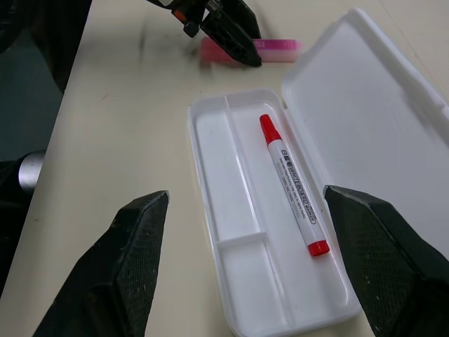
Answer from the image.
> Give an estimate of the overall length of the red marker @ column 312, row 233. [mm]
128 millimetres
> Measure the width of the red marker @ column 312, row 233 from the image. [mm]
15 millimetres
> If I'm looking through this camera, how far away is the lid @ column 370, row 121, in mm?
186 millimetres
